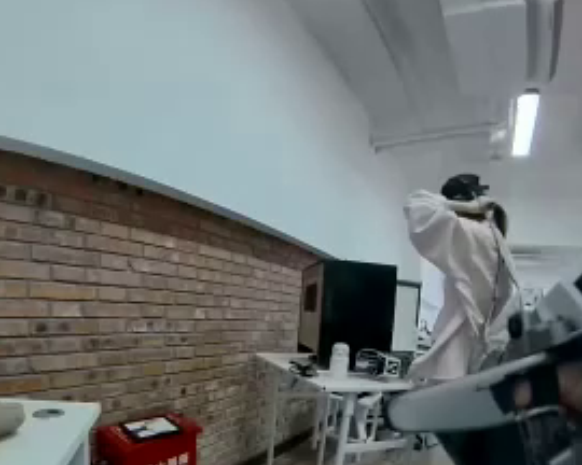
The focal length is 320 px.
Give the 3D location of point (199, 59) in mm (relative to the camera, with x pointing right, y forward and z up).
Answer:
(-368, 1460, 798)

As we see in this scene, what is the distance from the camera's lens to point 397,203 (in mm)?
4616

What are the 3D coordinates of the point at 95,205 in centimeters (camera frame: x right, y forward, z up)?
(-66.3, 104.7, 13.2)

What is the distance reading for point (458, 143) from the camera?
3814 millimetres

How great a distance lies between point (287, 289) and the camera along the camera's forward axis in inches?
83.16

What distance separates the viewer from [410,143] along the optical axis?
3794mm

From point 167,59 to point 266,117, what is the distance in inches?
26.91

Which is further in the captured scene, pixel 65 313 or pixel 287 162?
pixel 287 162

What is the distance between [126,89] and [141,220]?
48.3cm

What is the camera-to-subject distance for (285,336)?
6.678 ft

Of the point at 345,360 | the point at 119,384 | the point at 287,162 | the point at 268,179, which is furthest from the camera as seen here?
the point at 287,162

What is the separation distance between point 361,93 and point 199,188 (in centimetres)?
265.4

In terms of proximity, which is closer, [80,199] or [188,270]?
[80,199]

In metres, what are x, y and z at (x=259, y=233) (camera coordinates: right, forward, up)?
(-0.175, 1.904, -0.003)

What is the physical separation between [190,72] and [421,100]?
9.085 feet

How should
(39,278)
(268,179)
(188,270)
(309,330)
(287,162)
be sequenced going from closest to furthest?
1. (39,278)
2. (188,270)
3. (309,330)
4. (268,179)
5. (287,162)

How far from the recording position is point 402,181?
4836 mm

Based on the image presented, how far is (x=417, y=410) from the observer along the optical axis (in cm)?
16.2

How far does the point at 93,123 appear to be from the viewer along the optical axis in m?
0.954

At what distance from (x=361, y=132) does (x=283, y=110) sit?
155.6cm

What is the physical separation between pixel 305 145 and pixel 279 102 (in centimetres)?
33.4

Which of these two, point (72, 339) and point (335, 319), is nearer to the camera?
point (72, 339)

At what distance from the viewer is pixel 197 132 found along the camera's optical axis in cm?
137.3
